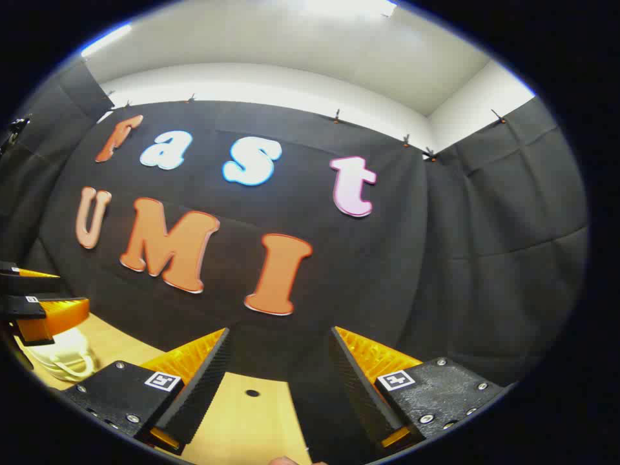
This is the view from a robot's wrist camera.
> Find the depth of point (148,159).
~62.0 cm
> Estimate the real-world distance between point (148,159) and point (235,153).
~39.3 cm
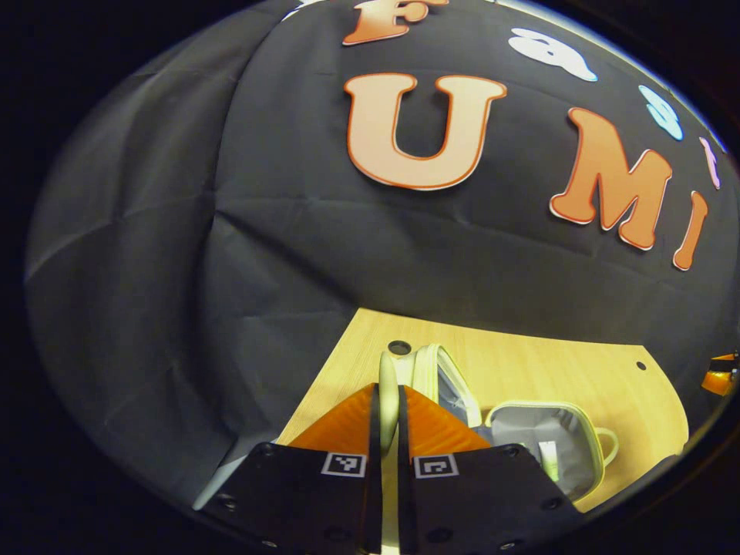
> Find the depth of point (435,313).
~65.3 cm
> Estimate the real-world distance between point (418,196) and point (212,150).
~62.2 cm
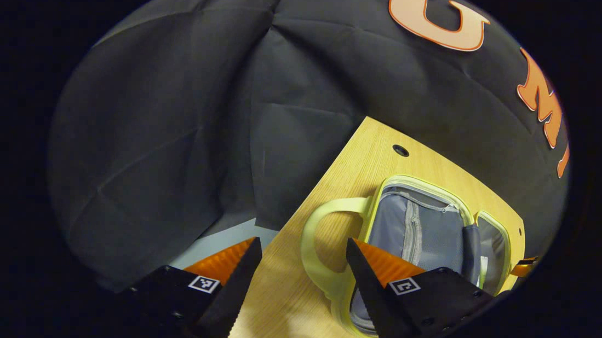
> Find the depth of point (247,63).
~47.0 cm
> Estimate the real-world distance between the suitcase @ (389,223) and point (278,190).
~68.7 cm
